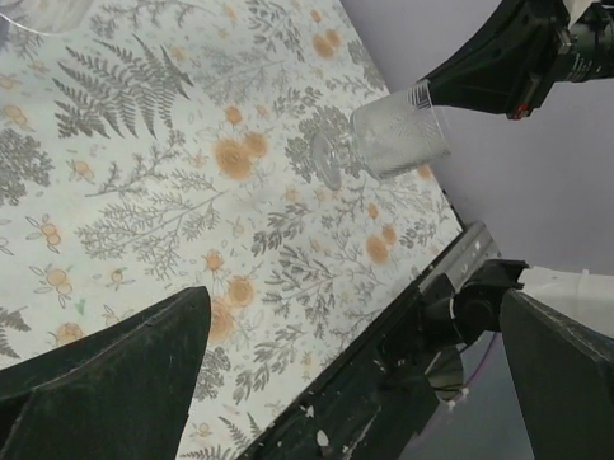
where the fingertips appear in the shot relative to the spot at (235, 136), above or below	below
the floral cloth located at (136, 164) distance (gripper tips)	35.5 cm
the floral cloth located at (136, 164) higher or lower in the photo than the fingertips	higher
